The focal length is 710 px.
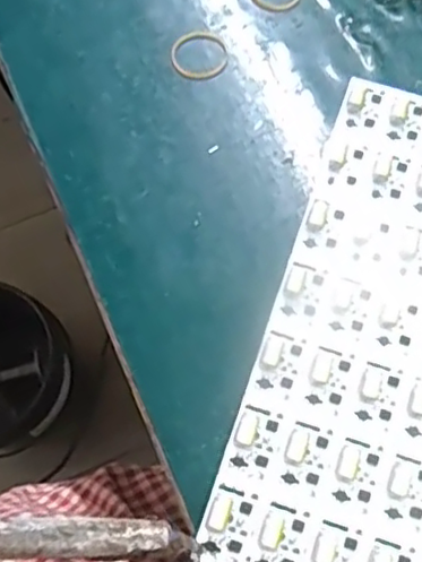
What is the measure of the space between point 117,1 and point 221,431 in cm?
23.6

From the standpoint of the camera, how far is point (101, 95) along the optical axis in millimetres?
365

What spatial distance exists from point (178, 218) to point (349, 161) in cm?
8.9

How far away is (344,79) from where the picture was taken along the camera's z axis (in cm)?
36.3

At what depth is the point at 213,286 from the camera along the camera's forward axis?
32.8 cm

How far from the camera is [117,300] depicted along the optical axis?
329mm

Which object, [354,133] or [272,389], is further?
[354,133]

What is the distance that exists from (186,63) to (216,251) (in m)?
0.11

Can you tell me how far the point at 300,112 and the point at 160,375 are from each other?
151 millimetres

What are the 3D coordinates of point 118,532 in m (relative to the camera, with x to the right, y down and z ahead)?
(-0.032, 0.088, 0.255)

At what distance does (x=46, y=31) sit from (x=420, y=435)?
0.28 metres

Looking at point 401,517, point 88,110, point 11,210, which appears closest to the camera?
point 401,517

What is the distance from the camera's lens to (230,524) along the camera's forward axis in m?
0.29

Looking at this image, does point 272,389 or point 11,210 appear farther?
point 11,210

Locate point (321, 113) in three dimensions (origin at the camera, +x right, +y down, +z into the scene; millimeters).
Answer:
(57, -86, 357)

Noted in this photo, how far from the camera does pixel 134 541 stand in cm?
25.7

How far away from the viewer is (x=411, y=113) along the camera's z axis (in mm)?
352

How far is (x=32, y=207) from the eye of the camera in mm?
1138

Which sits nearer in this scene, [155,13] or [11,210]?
[155,13]

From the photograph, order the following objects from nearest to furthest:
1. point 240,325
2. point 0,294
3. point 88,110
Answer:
point 240,325, point 88,110, point 0,294

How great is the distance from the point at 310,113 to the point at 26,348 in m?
0.73

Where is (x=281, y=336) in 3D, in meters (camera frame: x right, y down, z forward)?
(0.032, 0.025, 0.317)

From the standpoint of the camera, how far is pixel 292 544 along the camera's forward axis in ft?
0.95
